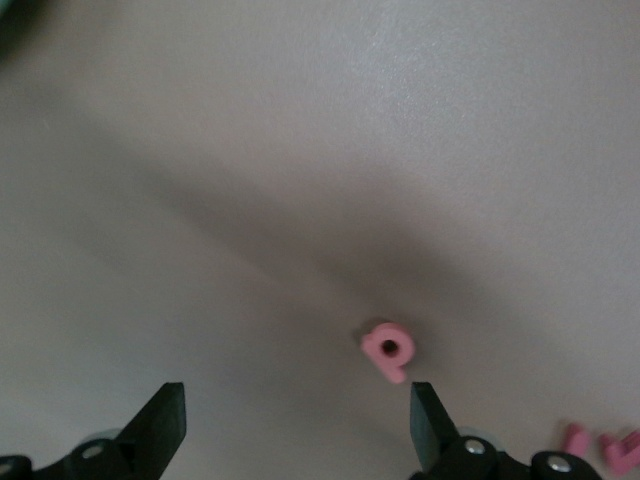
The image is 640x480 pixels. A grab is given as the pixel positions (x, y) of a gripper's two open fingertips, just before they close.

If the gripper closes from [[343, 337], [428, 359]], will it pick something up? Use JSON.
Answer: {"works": true}

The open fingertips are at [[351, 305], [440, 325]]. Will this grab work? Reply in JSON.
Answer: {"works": false, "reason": "slips"}

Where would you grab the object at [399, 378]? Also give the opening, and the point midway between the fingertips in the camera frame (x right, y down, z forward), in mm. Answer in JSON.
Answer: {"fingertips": [[362, 370], [427, 325]], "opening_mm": 47, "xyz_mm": [40, 59, 220]}

